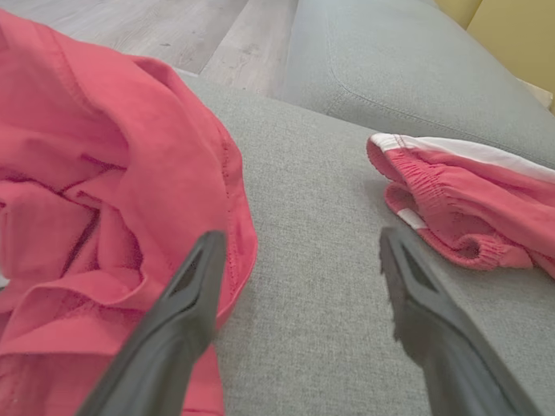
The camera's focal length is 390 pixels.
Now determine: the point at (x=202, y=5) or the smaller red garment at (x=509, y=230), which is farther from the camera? The point at (x=202, y=5).
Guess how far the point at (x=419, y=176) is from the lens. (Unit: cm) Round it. Somewhere near 24 centimetres.
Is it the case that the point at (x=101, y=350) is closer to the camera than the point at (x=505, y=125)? Yes
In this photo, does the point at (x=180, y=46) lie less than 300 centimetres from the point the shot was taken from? Yes
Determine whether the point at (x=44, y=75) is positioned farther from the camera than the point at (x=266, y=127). No
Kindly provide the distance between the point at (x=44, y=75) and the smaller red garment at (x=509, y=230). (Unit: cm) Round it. I get 25 centimetres.
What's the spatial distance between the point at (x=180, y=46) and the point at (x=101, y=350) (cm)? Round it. That's roughly 137 centimetres.
